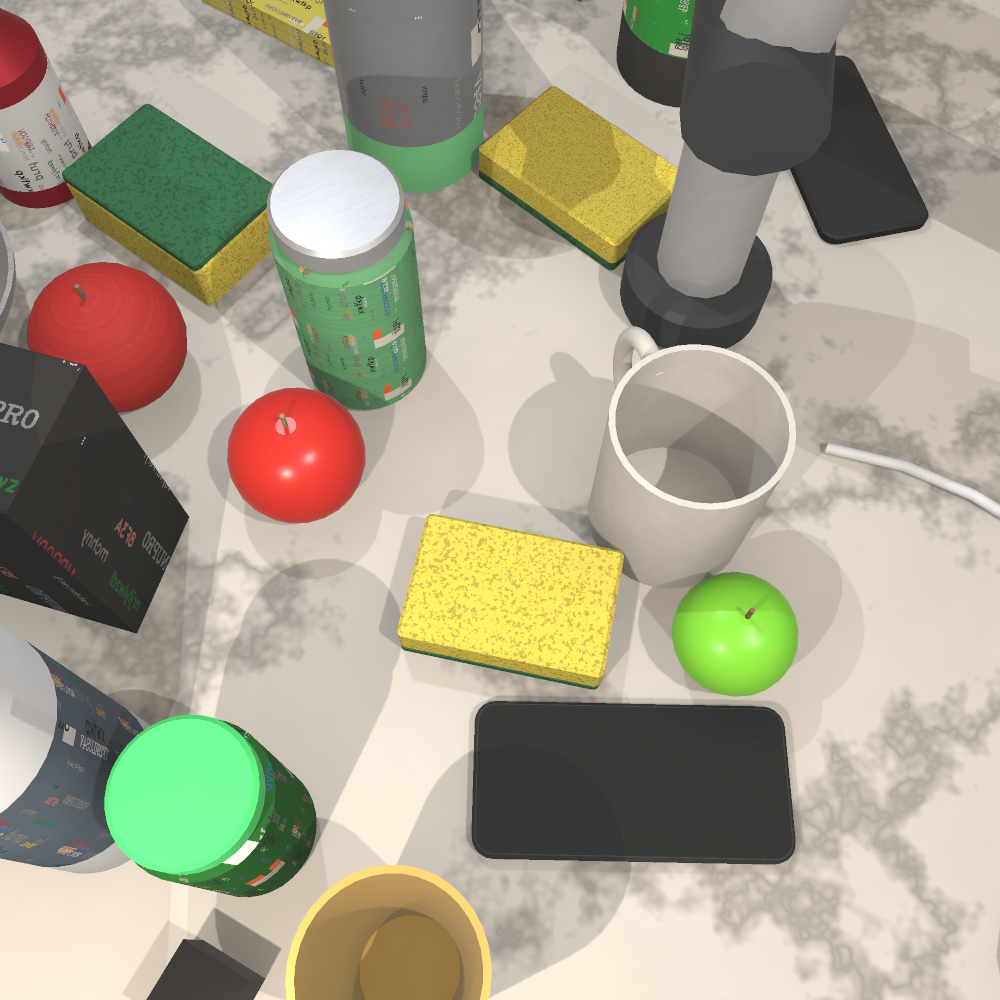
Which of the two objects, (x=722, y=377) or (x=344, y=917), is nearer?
(x=344, y=917)

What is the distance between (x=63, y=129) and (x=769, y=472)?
0.455m

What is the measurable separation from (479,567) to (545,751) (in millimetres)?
96

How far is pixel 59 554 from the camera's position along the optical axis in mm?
428

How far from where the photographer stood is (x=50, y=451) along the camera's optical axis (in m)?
0.401

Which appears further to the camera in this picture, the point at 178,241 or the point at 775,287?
the point at 775,287

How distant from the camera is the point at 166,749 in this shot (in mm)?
376

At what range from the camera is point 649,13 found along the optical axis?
0.624m

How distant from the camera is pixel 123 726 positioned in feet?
1.414

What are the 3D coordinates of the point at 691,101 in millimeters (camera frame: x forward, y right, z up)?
(433, 82, 170)

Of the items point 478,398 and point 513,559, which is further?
point 478,398

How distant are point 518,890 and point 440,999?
58mm

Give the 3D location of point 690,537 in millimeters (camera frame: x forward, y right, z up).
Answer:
(472, 88, -17)

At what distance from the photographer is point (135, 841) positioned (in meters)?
0.363

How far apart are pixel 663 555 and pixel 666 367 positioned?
9.1cm

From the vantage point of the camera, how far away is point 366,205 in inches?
18.22

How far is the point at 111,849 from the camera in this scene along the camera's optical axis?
0.450 metres

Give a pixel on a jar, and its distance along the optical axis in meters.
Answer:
[350,275], 0.467 meters
